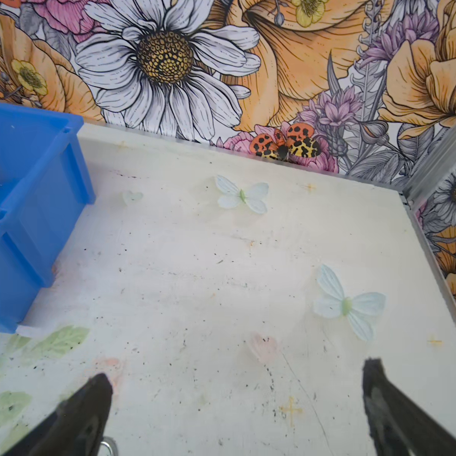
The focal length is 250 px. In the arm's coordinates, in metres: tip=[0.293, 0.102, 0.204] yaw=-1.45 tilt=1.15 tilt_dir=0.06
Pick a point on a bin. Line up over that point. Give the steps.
Bin: at (29, 236)
Going straight down, the gripper lands at: (204, 431)
Gap right in the image ≈ -0.195 m
Gap up in the image ≈ 0.149 m
Image right, in the arm's axes = (cos(yaw), sin(yaw)) = (cos(-1.45), sin(-1.45)) = (0.121, -0.993)
Image up, in the arm's axes = (-sin(yaw), cos(yaw)) = (0.993, 0.121)
Move = gap right * image right + gap up * image up = -0.195 * (0.121, -0.993) + 0.149 * (0.993, 0.121) = (0.124, 0.212) m
Target = tip + move = (0.293, 0.102) + (0.124, 0.212) = (0.417, 0.314) m
Distance to move = sqrt(0.124^2 + 0.212^2) = 0.246 m
Lined up before moving (within 0.02 m)? 0.246 >= 0.02, so no
